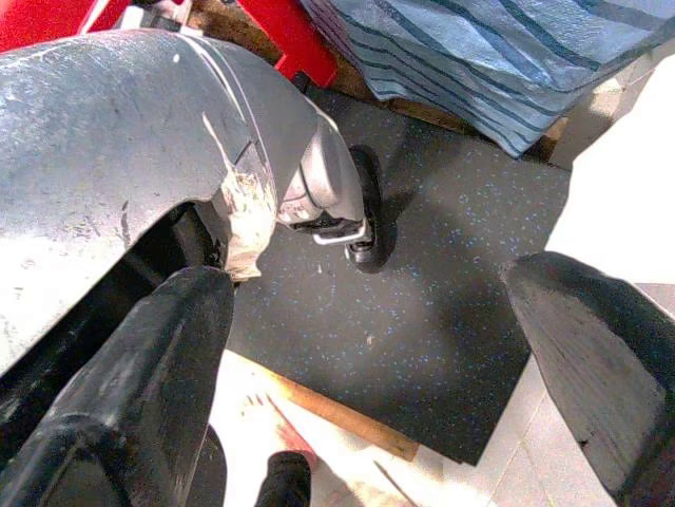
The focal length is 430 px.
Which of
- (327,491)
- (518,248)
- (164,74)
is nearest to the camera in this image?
(164,74)

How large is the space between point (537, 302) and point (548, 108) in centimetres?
43.7

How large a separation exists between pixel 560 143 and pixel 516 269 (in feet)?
2.293

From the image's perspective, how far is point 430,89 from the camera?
1.768 feet

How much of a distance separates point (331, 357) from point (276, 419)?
232 mm

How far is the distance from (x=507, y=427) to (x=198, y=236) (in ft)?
1.997

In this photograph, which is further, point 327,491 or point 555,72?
point 327,491

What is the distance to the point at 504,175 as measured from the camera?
611mm

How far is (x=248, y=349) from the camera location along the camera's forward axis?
0.731m

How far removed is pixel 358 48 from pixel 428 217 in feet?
0.852

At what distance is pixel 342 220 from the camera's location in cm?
45.2

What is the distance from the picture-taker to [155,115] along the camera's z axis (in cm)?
12.3

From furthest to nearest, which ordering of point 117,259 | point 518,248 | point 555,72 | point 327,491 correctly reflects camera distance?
point 327,491, point 518,248, point 555,72, point 117,259

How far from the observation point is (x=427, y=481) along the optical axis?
2.521 ft

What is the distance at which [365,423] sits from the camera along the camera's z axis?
70.4 cm

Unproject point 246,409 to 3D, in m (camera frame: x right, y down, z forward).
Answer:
(-0.177, 0.321, 0.836)

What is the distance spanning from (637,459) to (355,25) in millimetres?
467

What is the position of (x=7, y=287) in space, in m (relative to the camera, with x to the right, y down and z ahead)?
(-0.066, 0.008, 0.084)

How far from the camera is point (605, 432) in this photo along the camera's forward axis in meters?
0.070

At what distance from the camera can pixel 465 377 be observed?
2.092 ft

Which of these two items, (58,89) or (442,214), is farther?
(442,214)

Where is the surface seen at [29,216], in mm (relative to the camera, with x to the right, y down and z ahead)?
(-65, -7, 89)

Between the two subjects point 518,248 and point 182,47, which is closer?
point 182,47
